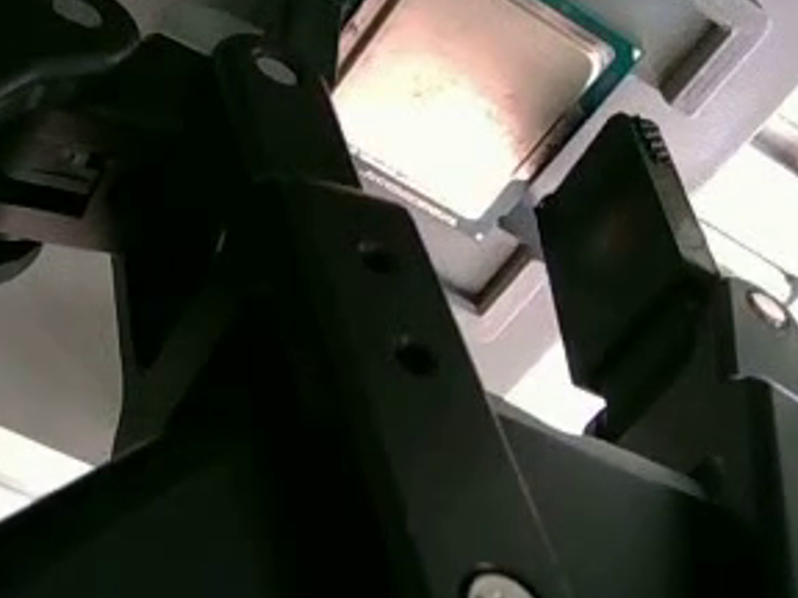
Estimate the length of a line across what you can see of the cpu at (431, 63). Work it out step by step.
Real size ≈ 3.6 cm
Edge pixels: (343, 4), (560, 148)
Apparent size = √((560 - 343)² + (148 - 4)²) = 260 px
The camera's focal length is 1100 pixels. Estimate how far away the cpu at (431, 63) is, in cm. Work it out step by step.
Distance from the camera = focal length · real size / apparent size = 1100 · 3.6 / 260 = 15.2 cm
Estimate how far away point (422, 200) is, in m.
0.149
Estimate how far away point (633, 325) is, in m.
0.130
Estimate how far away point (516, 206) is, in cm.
16.1
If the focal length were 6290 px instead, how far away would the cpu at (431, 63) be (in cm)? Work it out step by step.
Distance from the camera = focal length · real size / apparent size = 6290 · 3.6 / 260 = 87.1 cm
